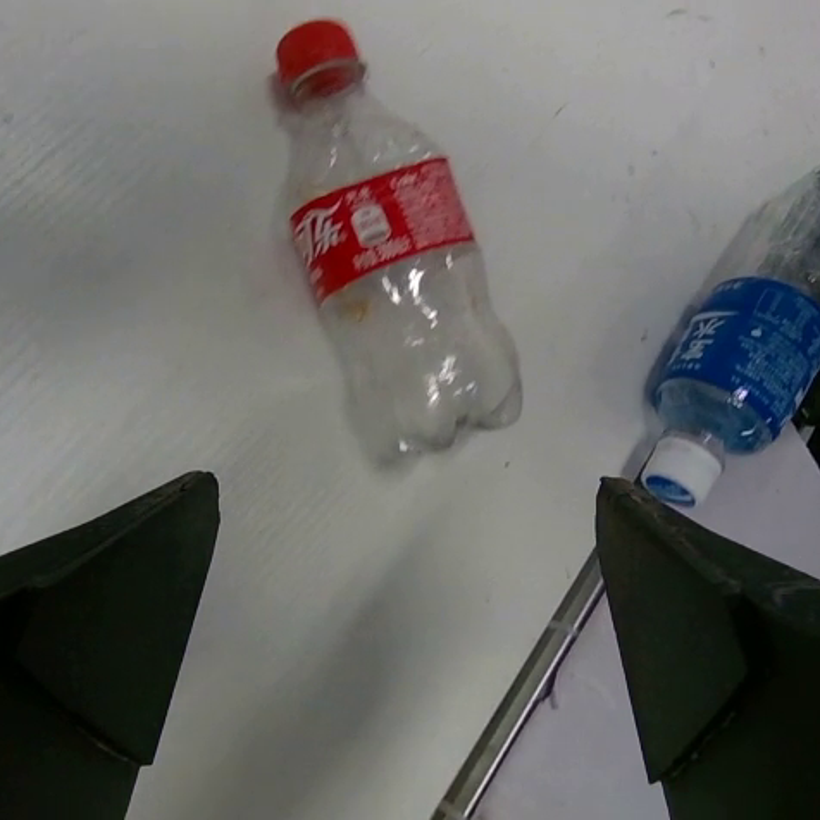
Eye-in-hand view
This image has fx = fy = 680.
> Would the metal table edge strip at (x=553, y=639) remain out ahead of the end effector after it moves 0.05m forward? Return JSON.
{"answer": false}
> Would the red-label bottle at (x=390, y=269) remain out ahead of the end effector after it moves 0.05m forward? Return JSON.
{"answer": true}
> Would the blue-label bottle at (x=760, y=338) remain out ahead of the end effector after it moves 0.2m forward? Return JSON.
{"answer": false}
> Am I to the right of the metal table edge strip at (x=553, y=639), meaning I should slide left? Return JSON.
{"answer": false}
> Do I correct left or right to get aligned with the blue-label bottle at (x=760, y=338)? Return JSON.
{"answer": "right"}
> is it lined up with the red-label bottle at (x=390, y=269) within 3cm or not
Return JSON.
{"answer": true}
